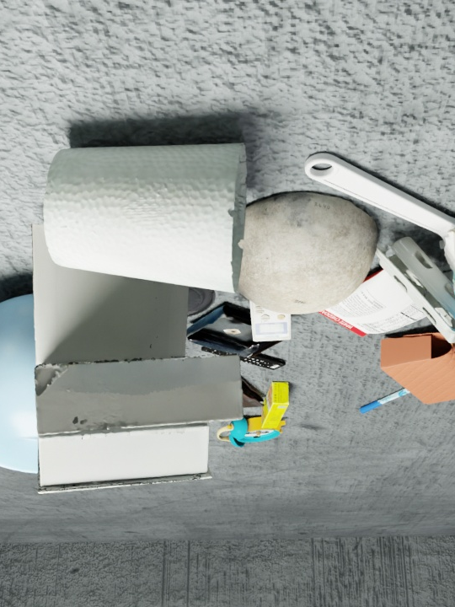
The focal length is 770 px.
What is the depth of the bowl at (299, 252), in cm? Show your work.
Edge pixels: (240, 245), (377, 245)
True size: about 14.8 cm
Size in the image = 377 - 240 = 137 px
Distance = focal length * true size / size in the image = 770 * 14.8 / 137 = 83.2 cm
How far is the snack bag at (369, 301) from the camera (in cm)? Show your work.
Edge pixels: (321, 312), (425, 316)
True size: about 13.1 cm
Size in the image = sqrt((425 - 321)^2 + (316 - 312)^2) = 104 px
Distance = focal length * true size / size in the image = 770 * 13.1 / 104 = 97.0 cm
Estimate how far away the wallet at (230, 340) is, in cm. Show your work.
Edge pixels: (195, 318), (274, 345)
True size: about 11.3 cm
Size in the image = sqrt((274 - 195)^2 + (345 - 318)^2) = 83 px
Distance = focal length * true size / size in the image = 770 * 11.3 / 83 = 104.8 cm
